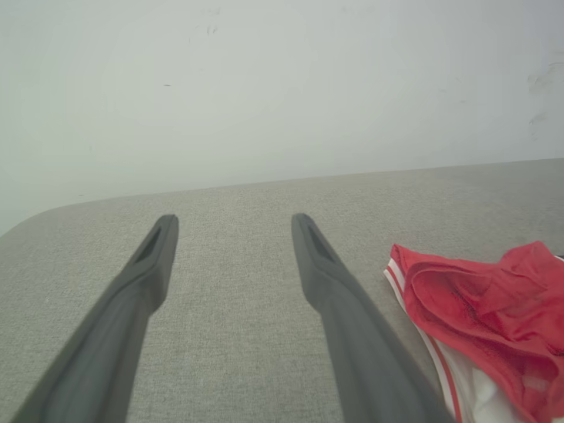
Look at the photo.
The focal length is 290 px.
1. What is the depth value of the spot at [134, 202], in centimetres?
45.7 cm
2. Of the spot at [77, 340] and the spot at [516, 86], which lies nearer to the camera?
The spot at [77, 340]
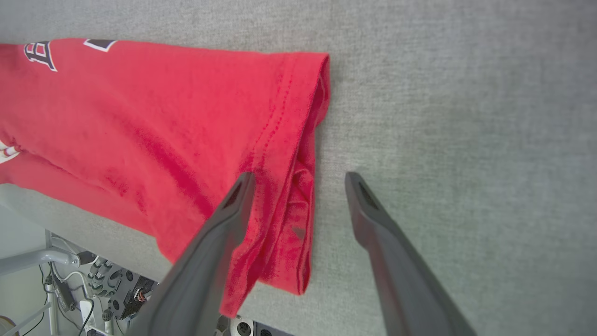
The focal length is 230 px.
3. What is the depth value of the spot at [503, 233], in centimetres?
9.3 cm
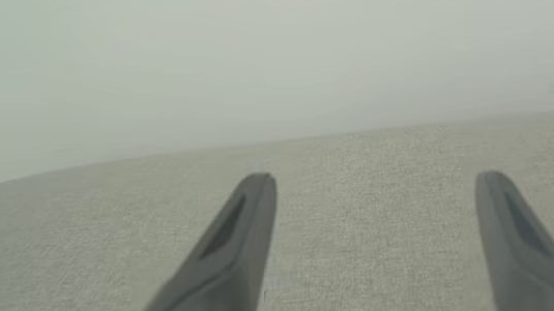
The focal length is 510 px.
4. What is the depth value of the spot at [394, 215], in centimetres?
31.7 cm
